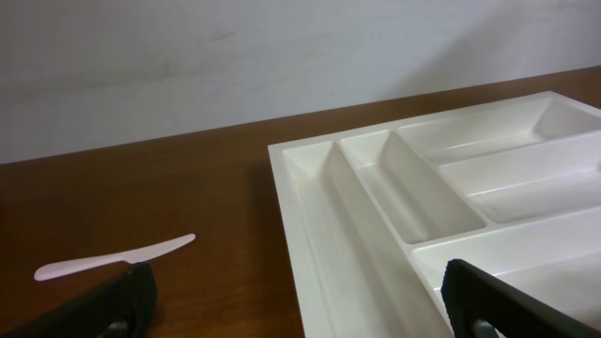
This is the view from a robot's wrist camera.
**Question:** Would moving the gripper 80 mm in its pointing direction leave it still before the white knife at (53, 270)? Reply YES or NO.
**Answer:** YES.

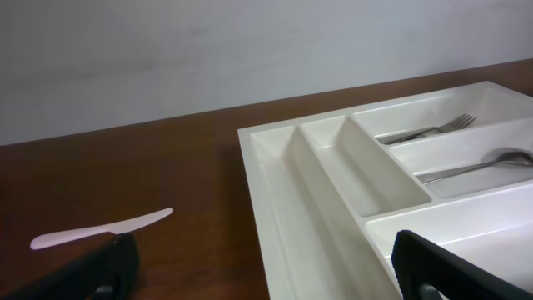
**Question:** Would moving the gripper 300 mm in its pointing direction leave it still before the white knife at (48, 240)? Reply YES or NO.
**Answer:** NO.

